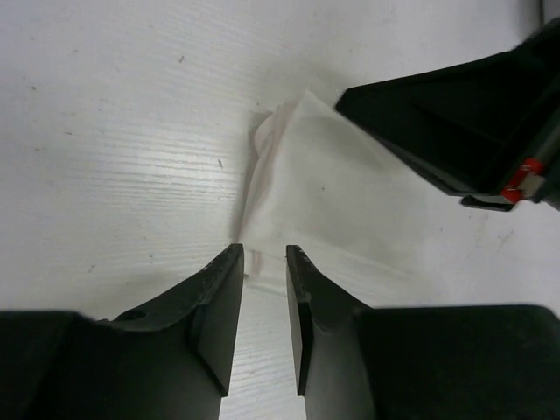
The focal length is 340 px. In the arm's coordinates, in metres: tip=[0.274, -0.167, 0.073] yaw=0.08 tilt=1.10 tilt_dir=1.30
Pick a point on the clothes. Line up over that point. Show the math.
Clothes: at (341, 201)
Spot straight below the gripper: (205, 253)
Gap right in the image ~ 0.109 m
Gap up in the image ~ 0.039 m
Image right, in the arm's axes = (cos(yaw), sin(yaw)) = (cos(0.08), sin(0.08)) = (0.997, 0.080)
Image up, in the arm's axes = (-sin(yaw), cos(yaw)) = (-0.080, 0.997)
Move = gap right * image right + gap up * image up = 0.109 * (0.997, 0.080) + 0.039 * (-0.080, 0.997) = (0.106, 0.048) m
Target = tip + move = (0.274, -0.167) + (0.106, 0.048) = (0.380, -0.119) m
Length of the move = sqrt(0.106**2 + 0.048**2) = 0.116 m
Already lined up (within 0.02 m)? 0.116 >= 0.02, so no
